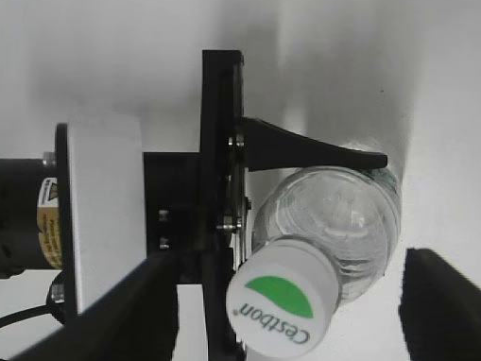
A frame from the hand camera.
Q1. If the gripper wants to line up with the bottle, which way should it move laterally?
A1. right

Q2. Does the bottle need to move down or up in the image so that it reaches the cap located at 283,294?
A2. down

Q3. Looking at this image, if the gripper moves 4.2 centimetres forward, will the fingertips travel beyond the bottle? Write 1 for yes and 0 for no.
A3. 0

